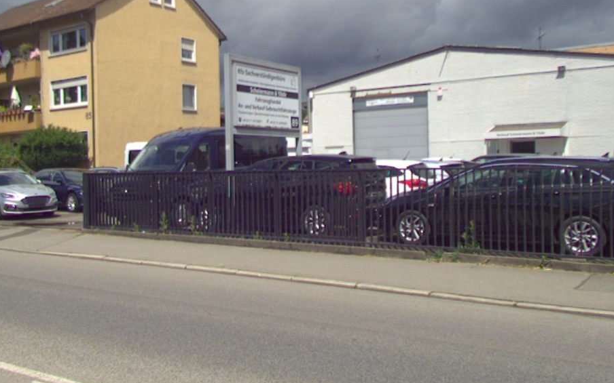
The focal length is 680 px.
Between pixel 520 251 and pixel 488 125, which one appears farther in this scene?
pixel 488 125

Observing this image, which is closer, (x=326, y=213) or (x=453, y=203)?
(x=453, y=203)

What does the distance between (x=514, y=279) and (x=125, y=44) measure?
2883 cm

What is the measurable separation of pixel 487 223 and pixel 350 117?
81.3 feet

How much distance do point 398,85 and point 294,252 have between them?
2266cm

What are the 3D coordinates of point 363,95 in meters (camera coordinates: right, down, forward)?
(2.77, -4.70, 34.47)

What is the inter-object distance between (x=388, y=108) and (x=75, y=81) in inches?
625

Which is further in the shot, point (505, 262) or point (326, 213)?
point (326, 213)

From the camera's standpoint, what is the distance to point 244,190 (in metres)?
12.9

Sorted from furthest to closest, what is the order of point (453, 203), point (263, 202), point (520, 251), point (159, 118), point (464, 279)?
point (159, 118) → point (263, 202) → point (453, 203) → point (520, 251) → point (464, 279)

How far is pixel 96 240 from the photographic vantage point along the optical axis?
14.0 meters

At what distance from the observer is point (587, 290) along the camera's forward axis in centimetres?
844

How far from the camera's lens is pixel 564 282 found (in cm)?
890

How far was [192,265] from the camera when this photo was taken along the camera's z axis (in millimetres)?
10701

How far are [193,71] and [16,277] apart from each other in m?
30.2

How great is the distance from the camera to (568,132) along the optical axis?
29431mm

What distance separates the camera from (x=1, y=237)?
15.5 metres

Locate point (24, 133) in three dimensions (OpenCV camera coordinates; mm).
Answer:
(-15770, -3127, 36187)

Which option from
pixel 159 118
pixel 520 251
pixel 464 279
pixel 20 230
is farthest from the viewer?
pixel 159 118

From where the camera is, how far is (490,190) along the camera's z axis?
1122 centimetres

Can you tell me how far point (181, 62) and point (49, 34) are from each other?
7.36m

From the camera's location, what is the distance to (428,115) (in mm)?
32828

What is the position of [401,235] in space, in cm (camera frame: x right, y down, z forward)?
(159, 74, 1207)
